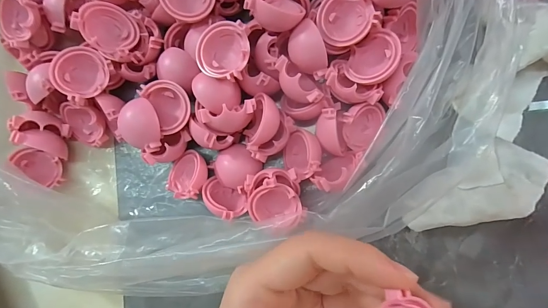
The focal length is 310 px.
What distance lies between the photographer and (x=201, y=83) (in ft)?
0.577

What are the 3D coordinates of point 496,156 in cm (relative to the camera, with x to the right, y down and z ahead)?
(12.6, 0.2, 17.5)

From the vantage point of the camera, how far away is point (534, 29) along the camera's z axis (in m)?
0.161

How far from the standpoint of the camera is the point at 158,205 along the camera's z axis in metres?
0.199

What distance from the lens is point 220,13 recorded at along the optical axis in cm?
18.7

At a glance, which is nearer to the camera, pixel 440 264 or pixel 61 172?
pixel 440 264

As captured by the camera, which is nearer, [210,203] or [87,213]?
[210,203]

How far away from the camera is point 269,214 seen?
0.598 ft

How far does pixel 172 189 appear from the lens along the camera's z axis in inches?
7.52

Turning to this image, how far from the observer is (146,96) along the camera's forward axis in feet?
0.580

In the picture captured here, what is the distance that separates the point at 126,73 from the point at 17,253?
0.119 meters

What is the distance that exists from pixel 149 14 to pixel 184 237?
13.5 centimetres

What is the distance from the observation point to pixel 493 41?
6.15 inches

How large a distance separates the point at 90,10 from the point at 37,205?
0.118 m

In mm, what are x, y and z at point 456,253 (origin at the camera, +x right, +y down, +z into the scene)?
(106, 58, 180)

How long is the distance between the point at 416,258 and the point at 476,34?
126 mm

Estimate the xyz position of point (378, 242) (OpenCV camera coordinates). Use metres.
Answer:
(0.063, 0.053, 0.186)

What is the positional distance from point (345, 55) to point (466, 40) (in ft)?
0.196

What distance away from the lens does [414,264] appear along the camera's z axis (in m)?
0.182

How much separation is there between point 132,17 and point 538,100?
0.241 meters

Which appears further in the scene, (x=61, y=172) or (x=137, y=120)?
(x=61, y=172)
